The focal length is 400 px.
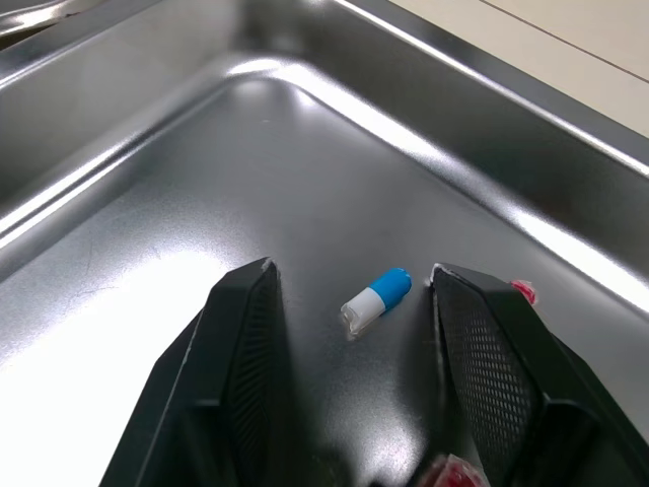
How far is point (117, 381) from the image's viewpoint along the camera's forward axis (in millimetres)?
88

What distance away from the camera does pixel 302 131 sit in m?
0.13

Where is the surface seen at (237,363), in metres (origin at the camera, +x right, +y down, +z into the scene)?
(-0.014, 0.019, 0.062)

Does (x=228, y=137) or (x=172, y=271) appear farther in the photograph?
(x=228, y=137)

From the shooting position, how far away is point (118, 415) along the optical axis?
0.277 ft

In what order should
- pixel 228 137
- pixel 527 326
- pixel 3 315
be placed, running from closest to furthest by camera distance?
pixel 527 326, pixel 3 315, pixel 228 137

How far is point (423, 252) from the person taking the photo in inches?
4.44

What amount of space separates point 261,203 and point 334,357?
48 millimetres

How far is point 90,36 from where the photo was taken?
10.3 cm

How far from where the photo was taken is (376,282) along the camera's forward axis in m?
0.10

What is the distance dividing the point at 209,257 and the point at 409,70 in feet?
0.26

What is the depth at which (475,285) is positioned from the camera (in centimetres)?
8.2

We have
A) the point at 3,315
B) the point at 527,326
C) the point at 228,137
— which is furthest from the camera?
the point at 228,137

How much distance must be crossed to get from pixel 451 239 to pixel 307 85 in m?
0.07

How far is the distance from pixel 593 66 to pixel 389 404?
16.6cm

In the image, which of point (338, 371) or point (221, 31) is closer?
point (338, 371)

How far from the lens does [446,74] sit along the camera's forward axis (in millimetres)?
112

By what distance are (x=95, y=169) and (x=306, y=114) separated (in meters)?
0.07

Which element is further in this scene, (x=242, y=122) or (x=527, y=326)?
(x=242, y=122)

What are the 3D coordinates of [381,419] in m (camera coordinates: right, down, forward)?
(0.013, 0.040, 0.090)

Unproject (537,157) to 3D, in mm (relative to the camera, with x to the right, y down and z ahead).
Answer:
(60, -25, 109)

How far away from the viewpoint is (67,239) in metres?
0.10
